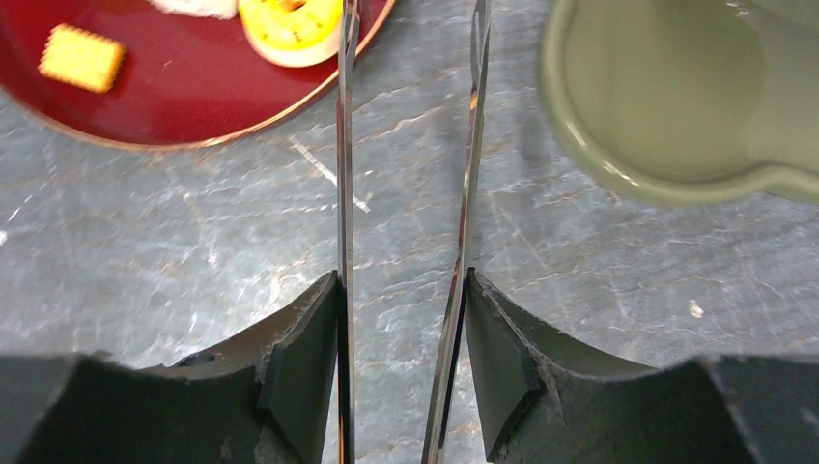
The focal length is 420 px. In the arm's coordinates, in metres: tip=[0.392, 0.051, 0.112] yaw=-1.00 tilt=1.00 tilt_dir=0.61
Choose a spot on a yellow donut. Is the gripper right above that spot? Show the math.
Yellow donut: at (291, 26)
Going straight down, the gripper lands at: (414, 279)
Offset right in the picture ≈ -0.068 m
Offset up in the picture ≈ 0.141 m
Picture right, in the arm's axes = (cos(yaw), sin(yaw)) = (cos(-1.00), sin(-1.00)) = (0.540, -0.841)
Picture up, in the arm's axes = (-sin(yaw), cos(yaw)) = (0.841, 0.540)
Move = offset right × picture right + offset up × picture up = -0.068 × (0.540, -0.841) + 0.141 × (0.841, 0.540) = (0.082, 0.133) m
Goal = tip + move = (0.392, 0.051) + (0.082, 0.133) = (0.474, 0.184) m
Distance to move = √(0.082² + 0.133²) = 0.156 m
Lined up (within 0.02 m)? 0.156 ≥ 0.02, so no
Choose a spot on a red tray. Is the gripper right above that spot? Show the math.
Red tray: at (200, 92)
Going straight down, the gripper lands at: (414, 279)
Offset right in the picture ≈ -0.137 m
Offset up in the picture ≈ 0.119 m
Picture right, in the arm's axes = (cos(yaw), sin(yaw)) = (cos(-1.00), sin(-1.00)) = (0.540, -0.841)
Picture up, in the arm's axes = (-sin(yaw), cos(yaw)) = (0.841, 0.540)
Move = offset right × picture right + offset up × picture up = -0.137 × (0.540, -0.841) + 0.119 × (0.841, 0.540) = (0.026, 0.179) m
Goal = tip + move = (0.392, 0.051) + (0.026, 0.179) = (0.418, 0.230) m
Distance to move = √(0.026² + 0.179²) = 0.181 m
Lined up (within 0.02 m)? 0.181 ≥ 0.02, so no
